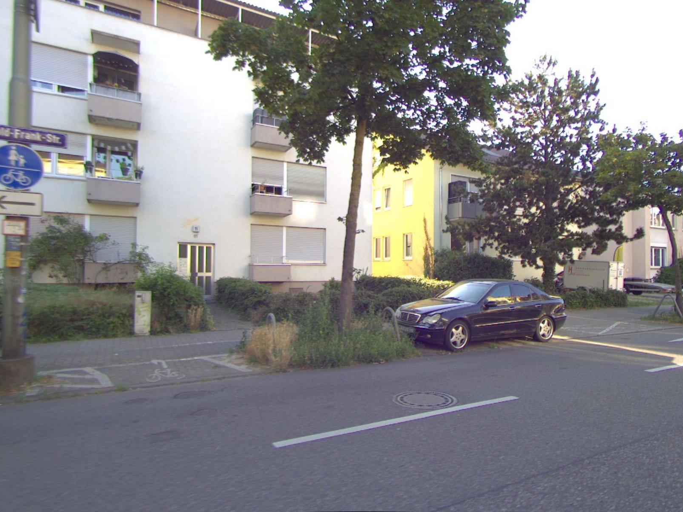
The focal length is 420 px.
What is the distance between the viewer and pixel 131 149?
1760cm

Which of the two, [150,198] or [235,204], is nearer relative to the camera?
[150,198]

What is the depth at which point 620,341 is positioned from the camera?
29.5 ft

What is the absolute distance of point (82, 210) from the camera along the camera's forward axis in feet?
51.5

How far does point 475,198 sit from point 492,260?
319cm

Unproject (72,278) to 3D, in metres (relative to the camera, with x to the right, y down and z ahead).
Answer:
(-9.39, 0.76, 15.29)

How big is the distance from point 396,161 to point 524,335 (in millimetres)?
5130

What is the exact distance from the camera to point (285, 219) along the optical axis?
19117 millimetres

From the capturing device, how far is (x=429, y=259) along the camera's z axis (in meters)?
23.1

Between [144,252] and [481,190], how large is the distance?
15.3 meters

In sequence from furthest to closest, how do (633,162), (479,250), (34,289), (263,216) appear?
(479,250) > (263,216) > (633,162) > (34,289)

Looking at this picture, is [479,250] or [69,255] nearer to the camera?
[69,255]

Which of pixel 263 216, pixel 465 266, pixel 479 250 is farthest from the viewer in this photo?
pixel 479 250

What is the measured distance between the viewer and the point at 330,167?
20.2 m

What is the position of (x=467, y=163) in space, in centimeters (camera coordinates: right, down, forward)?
(281, -198, 922)

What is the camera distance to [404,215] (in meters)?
25.2

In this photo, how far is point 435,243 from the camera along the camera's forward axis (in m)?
23.2

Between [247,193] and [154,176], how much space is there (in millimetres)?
3605

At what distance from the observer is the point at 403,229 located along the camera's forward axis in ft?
83.0

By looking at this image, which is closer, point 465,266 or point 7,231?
point 7,231

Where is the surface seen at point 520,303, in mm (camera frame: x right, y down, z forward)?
(4005, 1019, 9157)

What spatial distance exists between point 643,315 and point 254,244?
15.3 m

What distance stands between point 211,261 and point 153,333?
330 inches
